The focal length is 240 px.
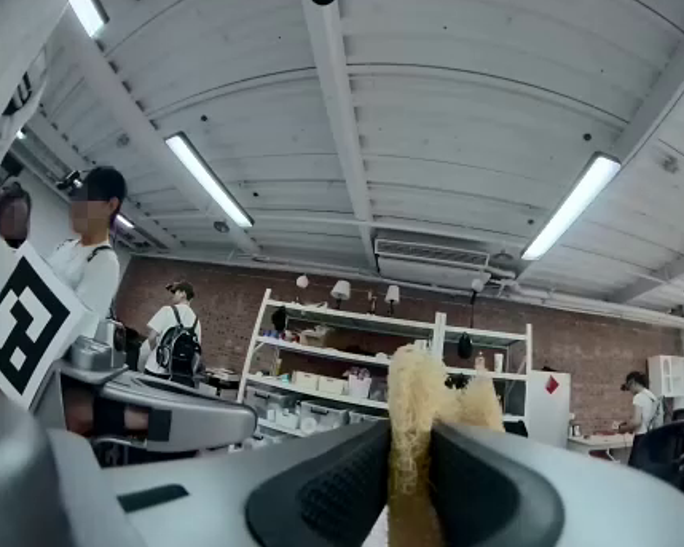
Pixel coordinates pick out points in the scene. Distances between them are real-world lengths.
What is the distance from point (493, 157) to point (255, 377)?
297.9cm

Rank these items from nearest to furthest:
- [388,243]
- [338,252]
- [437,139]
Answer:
1. [437,139]
2. [388,243]
3. [338,252]

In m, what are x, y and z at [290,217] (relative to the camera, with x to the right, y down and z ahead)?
(-0.547, -0.588, 2.611)

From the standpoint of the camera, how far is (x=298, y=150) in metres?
2.057

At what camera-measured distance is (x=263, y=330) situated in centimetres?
289.3

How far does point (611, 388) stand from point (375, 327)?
11.405ft

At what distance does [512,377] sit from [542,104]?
2.297m

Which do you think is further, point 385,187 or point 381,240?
point 381,240

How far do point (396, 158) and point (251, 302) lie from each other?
2.838 metres

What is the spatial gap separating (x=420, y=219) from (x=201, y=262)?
380.7 cm

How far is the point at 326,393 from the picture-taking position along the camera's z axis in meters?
2.188

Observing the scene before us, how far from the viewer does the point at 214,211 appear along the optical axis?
121.03 inches

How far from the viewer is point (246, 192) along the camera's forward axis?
108.89 inches

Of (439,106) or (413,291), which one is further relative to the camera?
(413,291)

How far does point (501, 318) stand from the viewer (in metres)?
2.622

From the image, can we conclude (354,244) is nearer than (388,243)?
No

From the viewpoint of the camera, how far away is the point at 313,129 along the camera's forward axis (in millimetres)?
1829

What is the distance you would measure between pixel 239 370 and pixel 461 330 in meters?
2.930

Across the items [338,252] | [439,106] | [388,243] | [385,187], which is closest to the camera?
[439,106]

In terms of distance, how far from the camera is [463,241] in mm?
2465

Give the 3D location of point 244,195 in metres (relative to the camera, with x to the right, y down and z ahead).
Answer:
(-1.151, -0.906, 2.830)

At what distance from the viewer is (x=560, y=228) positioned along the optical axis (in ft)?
4.305

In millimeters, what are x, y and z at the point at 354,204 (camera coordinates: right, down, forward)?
(104, -642, 2249)
